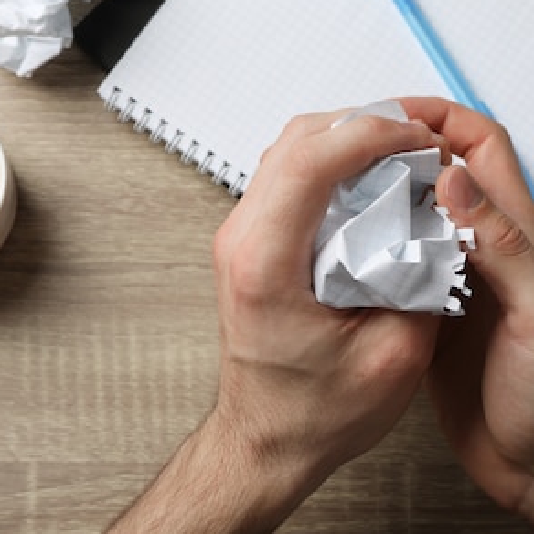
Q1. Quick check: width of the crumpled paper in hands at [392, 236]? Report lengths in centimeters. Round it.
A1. 5

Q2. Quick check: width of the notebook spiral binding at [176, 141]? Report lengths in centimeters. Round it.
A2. 1

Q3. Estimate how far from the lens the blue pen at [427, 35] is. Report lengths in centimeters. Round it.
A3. 69

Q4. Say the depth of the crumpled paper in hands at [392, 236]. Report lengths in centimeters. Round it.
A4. 57

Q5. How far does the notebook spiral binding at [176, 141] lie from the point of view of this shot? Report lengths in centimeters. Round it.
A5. 68

